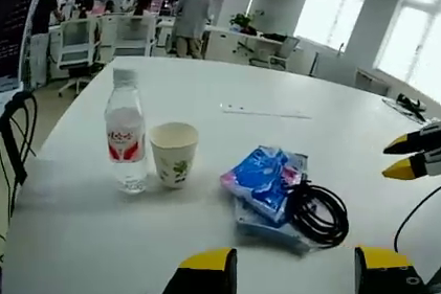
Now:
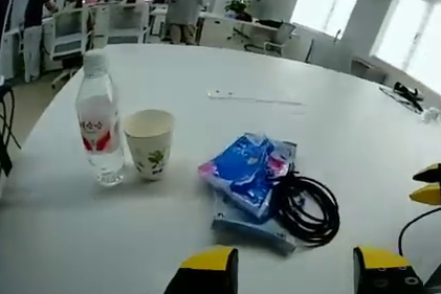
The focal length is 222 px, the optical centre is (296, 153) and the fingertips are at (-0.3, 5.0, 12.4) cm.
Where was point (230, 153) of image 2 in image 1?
[247, 163]
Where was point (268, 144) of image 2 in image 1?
[282, 156]
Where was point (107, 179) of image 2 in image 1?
[131, 186]
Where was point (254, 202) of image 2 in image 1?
[271, 208]
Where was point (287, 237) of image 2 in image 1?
[302, 239]
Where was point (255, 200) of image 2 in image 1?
[272, 206]
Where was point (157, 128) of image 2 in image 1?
[183, 139]
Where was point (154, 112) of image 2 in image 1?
[178, 125]
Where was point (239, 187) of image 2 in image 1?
[258, 195]
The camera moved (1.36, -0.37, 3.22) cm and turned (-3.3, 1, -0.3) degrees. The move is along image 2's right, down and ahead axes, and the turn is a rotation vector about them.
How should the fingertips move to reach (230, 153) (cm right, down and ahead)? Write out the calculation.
Match in image 1: (247, 163)
Lens distortion: too large to triangulate
Depth by eye ~ 33.7 cm
Right of the camera ~ -10.2 cm
Down from the camera ~ 0.0 cm
From the fingertips = (right, down, depth) - fingertips = (-10.2, 0.0, 33.7) - (-0.3, 5.0, 12.4) = (-9.9, -5.0, 21.3) cm
Between the fingers? no
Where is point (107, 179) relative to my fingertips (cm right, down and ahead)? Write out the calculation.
Match in image 1: (131, 186)
Lens distortion: too large to triangulate
Depth by eye ~ 21.5 cm
Right of the camera ~ -25.3 cm
Down from the camera ~ 3.5 cm
From the fingertips = (right, down, depth) - fingertips = (-25.3, 3.5, 21.5) - (-0.3, 5.0, 12.4) = (-25.0, -1.5, 9.1) cm
Between the fingers? no
